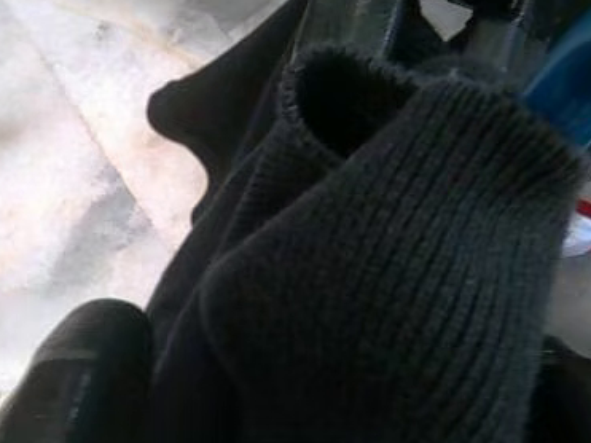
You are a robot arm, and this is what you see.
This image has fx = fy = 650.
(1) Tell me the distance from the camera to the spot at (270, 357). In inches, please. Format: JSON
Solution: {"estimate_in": 3}
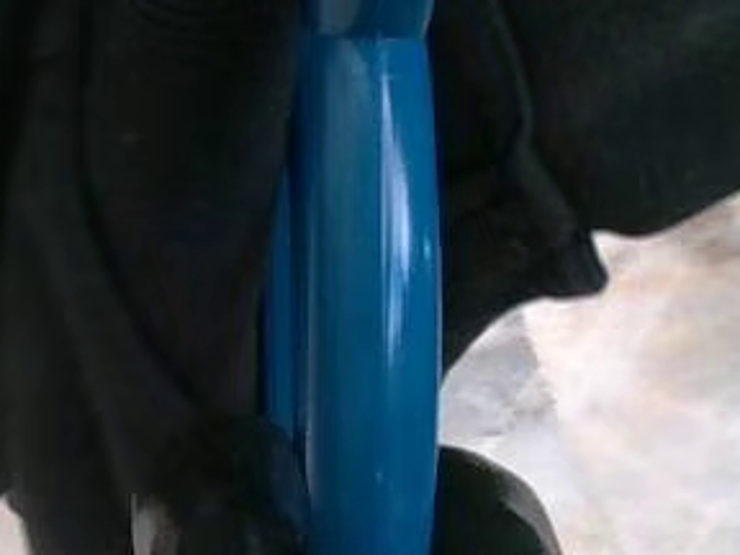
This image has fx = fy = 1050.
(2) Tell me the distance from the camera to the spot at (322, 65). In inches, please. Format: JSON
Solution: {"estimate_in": 3}
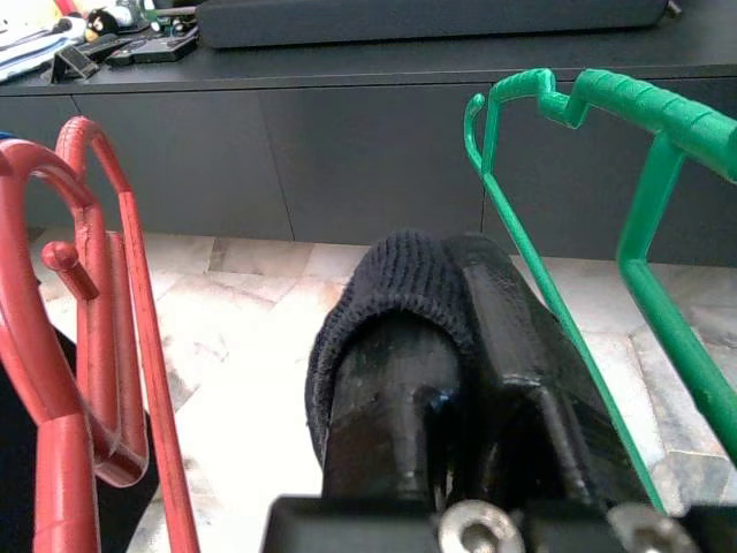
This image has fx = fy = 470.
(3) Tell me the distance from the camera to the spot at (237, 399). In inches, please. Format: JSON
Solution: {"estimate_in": 39}
